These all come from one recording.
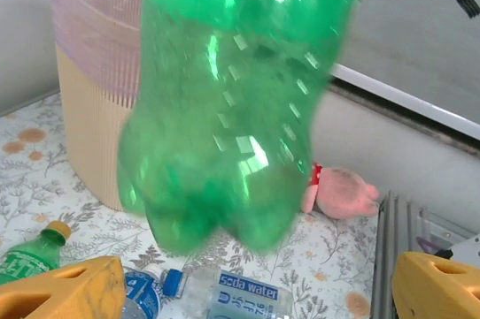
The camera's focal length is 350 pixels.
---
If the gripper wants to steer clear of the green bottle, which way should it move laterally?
right
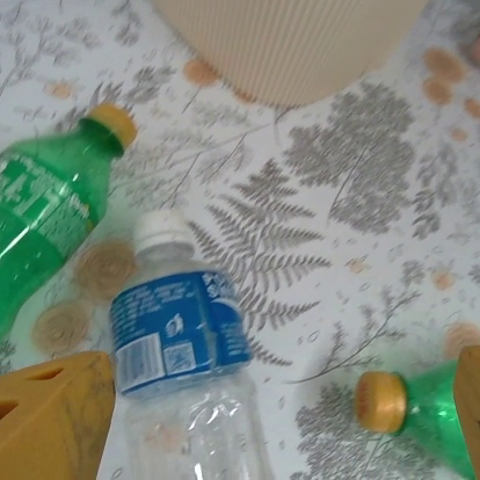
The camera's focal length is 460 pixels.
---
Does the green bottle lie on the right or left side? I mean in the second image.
left
